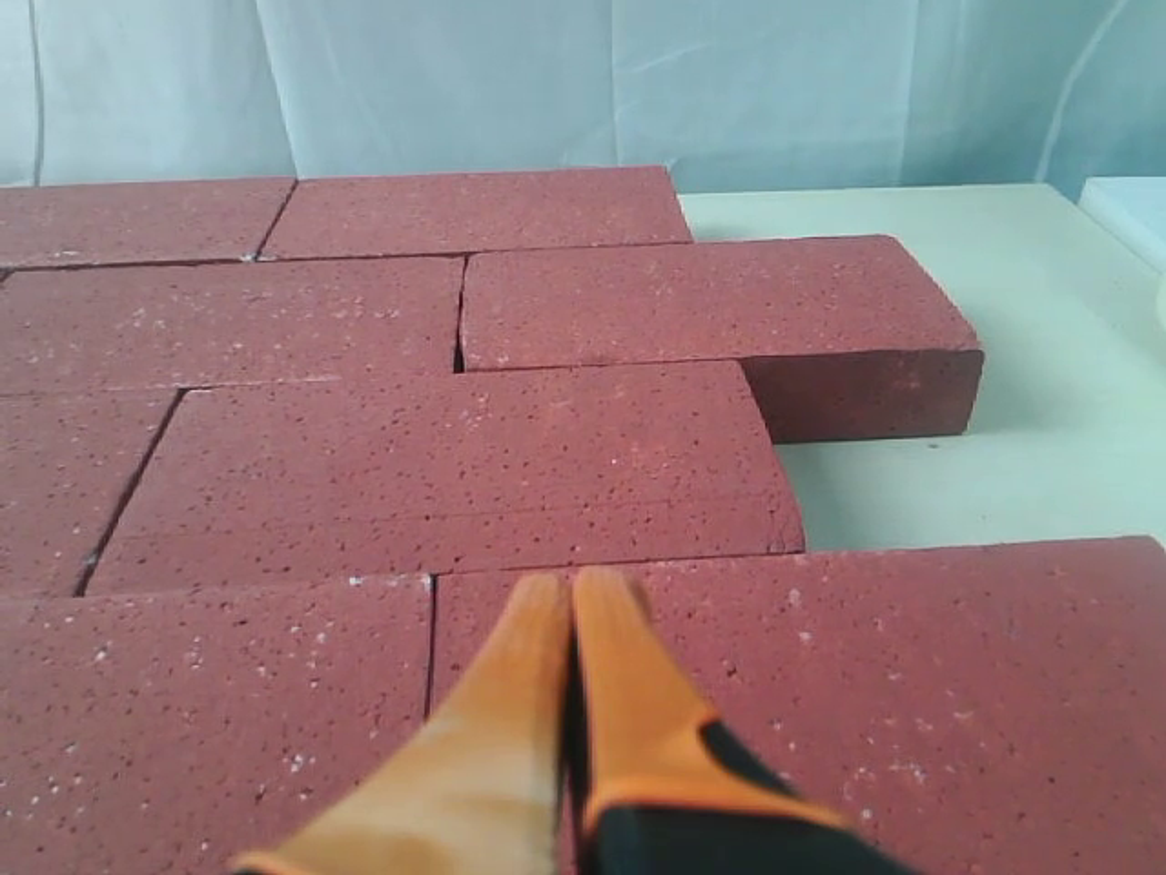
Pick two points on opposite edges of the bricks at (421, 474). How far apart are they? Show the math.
Actual size ≈ 23.4 cm
Edges: (138, 491), (775, 453)
Size in the image = sqrt((775 - 138)^2 + (491 - 453)^2) = 638 px
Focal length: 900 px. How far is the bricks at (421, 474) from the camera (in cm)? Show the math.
Depth = focal length * actual size / size in the image = 900 * 23.4 / 638 = 33.0 cm
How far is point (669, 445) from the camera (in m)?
0.343
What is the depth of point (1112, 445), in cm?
41.8
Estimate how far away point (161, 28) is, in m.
0.618
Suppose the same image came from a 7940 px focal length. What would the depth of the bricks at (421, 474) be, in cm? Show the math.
Depth = focal length * actual size / size in the image = 7940 * 23.4 / 638 = 291.2 cm
